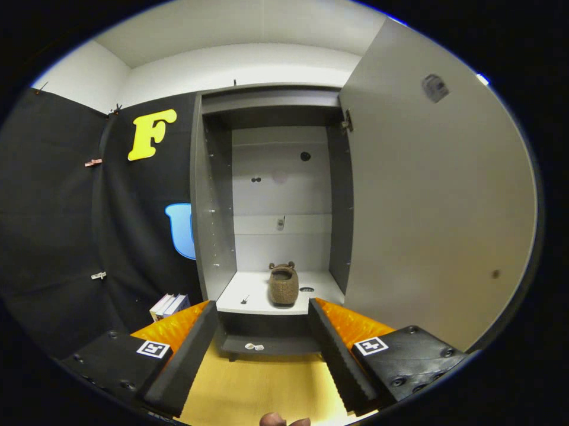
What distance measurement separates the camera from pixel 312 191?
26.65 inches

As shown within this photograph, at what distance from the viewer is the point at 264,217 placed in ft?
2.228

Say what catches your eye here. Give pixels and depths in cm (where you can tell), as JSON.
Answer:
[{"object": "fuzzy brown shoe", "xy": [283, 284], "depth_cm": 44.3}, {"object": "wooden floor", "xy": [259, 384]}, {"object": "white bottom shelf", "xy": [259, 296], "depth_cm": 48.0}, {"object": "shoe cabinet", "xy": [271, 194], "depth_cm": 67.7}]

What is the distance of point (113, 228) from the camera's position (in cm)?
69.7

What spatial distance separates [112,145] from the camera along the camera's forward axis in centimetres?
68.4

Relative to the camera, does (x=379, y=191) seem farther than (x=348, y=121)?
No

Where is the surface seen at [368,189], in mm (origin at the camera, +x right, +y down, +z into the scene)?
(161, -53, 347)

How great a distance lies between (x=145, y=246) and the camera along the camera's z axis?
71.3 cm

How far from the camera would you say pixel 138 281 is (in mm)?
716

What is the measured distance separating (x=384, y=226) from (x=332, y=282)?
14.02 inches

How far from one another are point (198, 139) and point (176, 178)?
1.456 feet

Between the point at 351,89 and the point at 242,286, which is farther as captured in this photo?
the point at 242,286

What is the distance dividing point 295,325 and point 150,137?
1123mm

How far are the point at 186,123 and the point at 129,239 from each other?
26.92 inches

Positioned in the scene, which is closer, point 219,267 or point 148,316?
point 219,267

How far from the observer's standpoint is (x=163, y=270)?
0.736 meters

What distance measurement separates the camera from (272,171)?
67.2cm

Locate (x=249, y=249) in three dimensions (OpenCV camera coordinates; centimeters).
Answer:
(-12.7, 15.5, 68.7)
